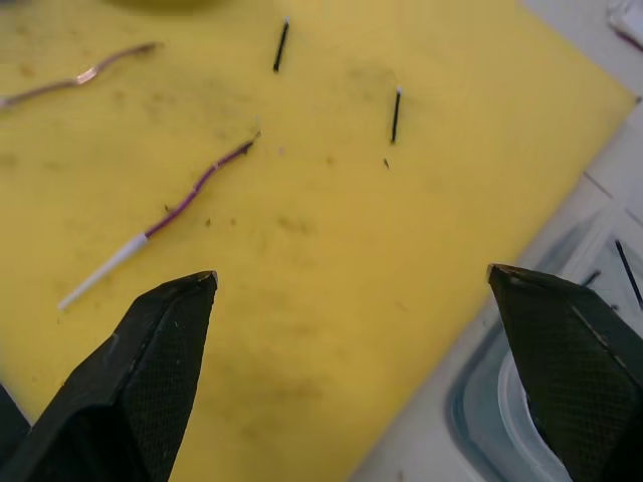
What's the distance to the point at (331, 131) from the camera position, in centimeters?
23.5
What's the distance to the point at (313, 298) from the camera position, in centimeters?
19.0
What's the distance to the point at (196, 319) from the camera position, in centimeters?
8.9
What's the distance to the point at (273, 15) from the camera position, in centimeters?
26.7
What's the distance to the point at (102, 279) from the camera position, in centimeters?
16.8
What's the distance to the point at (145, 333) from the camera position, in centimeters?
6.7
